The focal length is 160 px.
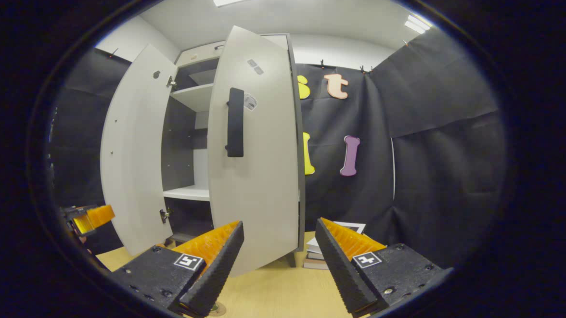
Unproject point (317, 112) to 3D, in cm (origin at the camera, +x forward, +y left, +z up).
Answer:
(94.8, -23.0, 34.2)

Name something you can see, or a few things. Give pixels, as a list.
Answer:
- long black bar handle (235, 122)

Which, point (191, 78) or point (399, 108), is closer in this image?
point (191, 78)

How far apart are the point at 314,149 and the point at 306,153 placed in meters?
0.055

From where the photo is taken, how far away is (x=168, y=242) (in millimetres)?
471

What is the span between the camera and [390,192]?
0.910 m

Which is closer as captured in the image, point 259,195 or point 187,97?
point 259,195

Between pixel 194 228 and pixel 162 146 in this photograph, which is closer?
pixel 162 146

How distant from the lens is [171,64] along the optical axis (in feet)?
1.244

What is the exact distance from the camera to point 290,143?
426 millimetres

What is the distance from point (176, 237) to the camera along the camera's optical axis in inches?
16.43

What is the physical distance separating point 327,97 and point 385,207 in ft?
3.262

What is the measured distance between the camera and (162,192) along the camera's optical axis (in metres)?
0.429

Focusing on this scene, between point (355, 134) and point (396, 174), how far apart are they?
1.457 ft

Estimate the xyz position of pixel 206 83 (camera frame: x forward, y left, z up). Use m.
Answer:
(0.655, 0.401, 0.458)

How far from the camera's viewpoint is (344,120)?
0.943 metres

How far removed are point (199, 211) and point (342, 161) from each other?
907 millimetres

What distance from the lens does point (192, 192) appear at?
1.628ft
